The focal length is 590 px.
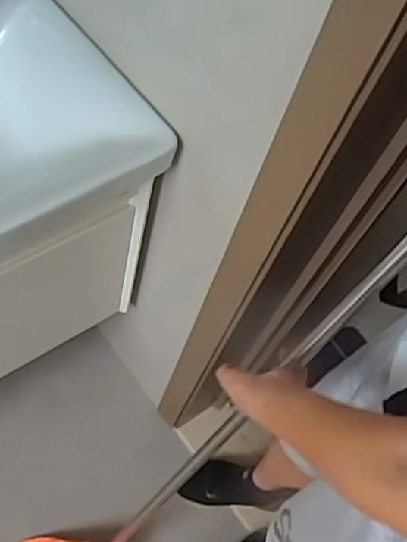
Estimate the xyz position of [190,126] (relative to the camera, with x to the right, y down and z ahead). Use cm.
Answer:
(-2.3, -19.6, 82.9)

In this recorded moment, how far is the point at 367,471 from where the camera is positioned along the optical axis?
0.416 metres

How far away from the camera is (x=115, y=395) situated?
1513mm

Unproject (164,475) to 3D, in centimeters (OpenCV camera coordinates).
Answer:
(-10.5, 53.0, 147.3)

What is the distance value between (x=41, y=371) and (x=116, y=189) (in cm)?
81.4

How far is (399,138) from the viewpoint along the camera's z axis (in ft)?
2.365

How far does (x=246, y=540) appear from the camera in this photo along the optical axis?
1309 mm

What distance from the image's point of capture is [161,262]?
1111mm

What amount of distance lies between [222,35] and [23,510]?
115.9cm

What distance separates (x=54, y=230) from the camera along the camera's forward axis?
832mm

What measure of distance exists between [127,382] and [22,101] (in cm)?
81.6

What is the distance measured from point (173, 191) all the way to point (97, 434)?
802 millimetres

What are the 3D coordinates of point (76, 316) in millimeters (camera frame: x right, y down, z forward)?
(-259, 95, 1152)

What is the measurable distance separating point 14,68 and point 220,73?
1.182 feet

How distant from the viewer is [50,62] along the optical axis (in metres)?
0.941

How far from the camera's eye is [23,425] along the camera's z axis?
4.689ft

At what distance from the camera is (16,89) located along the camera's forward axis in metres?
0.938
